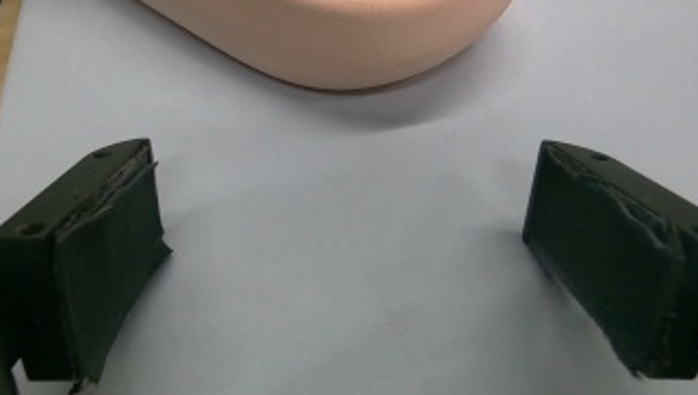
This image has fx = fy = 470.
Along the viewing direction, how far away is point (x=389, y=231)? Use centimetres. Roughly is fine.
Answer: 11 centimetres
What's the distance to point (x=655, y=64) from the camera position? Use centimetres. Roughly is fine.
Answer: 15 centimetres
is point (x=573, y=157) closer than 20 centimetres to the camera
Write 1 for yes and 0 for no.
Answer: 1
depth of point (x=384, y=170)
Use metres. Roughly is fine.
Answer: 0.12 metres
